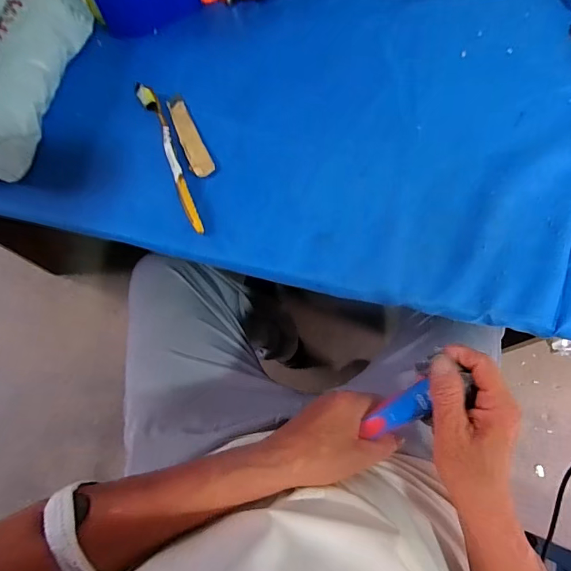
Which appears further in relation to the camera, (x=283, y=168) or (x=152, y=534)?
(x=283, y=168)

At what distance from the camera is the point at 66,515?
0.930 ft

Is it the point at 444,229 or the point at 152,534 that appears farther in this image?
the point at 444,229

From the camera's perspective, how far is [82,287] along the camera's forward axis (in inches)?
43.55

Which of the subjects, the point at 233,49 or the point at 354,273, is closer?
the point at 354,273

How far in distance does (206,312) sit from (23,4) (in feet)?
1.226

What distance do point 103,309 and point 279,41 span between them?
837 mm

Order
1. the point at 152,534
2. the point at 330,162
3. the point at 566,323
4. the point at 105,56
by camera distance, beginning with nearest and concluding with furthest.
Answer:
1. the point at 152,534
2. the point at 566,323
3. the point at 330,162
4. the point at 105,56

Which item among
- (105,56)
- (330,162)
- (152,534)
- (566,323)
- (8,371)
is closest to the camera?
(152,534)

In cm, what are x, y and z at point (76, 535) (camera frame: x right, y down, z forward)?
(-14.1, 17.2, 27.7)

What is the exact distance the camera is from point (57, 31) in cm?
47.5

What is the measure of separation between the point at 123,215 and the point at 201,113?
0.146 metres

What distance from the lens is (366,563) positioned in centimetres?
27.2

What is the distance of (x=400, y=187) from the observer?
0.444 meters

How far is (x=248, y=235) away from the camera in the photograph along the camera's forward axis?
1.430ft

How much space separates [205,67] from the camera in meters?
0.501

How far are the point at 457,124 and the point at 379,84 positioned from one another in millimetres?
104

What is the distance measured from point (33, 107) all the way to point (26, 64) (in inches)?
1.53

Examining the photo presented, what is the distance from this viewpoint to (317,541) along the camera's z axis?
278 millimetres

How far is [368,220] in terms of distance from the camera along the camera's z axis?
433 millimetres

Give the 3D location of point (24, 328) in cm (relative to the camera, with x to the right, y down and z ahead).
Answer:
(-65.1, 11.7, 108.0)

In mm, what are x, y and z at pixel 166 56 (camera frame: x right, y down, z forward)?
(-134, -263, 506)

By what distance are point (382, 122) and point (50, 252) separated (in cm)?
87.3
